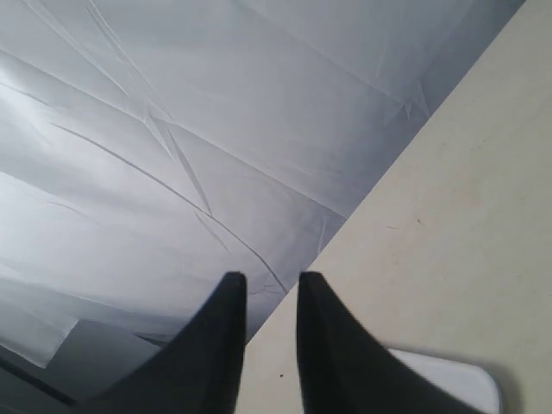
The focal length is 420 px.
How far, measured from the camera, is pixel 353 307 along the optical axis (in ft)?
1.813

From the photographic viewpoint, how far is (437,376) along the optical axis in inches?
14.15

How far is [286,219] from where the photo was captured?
0.891 meters

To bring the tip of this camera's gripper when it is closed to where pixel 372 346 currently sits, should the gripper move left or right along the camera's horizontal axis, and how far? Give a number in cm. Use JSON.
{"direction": "right", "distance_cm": 1.9}

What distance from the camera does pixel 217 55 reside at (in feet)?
2.453

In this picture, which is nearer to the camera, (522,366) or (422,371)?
(522,366)

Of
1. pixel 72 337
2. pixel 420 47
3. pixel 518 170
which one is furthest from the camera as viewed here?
pixel 72 337

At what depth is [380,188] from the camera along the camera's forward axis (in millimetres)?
669

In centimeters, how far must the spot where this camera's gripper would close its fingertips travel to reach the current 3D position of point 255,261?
83.7

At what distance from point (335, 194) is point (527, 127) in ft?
1.472

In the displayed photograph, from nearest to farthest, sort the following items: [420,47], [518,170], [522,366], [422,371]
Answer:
1. [522,366]
2. [422,371]
3. [518,170]
4. [420,47]

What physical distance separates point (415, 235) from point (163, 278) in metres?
0.643

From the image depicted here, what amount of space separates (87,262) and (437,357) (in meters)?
0.802

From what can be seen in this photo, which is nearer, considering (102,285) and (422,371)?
(422,371)

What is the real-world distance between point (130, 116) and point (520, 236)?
2.215 feet

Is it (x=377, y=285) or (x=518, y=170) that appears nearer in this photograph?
(x=518, y=170)

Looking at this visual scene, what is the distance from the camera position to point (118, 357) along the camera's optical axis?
108.5cm

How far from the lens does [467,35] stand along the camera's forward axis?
69.2 centimetres

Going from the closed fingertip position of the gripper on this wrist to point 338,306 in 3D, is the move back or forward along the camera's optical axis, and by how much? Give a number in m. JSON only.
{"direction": "back", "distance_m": 0.024}

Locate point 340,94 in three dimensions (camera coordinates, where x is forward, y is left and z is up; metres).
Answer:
(0.761, -0.118, 0.171)

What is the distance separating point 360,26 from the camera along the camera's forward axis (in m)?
0.705

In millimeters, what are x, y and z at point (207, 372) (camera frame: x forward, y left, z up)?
(69, 11, -30)

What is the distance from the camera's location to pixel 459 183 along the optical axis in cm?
48.4

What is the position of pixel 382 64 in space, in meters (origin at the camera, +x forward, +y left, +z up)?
(0.729, -0.185, 0.215)

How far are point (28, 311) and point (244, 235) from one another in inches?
22.30

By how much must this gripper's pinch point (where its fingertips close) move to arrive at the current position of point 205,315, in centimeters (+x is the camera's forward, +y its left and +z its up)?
(-2.9, 1.4, 0.5)

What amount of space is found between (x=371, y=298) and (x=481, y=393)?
8.33 inches
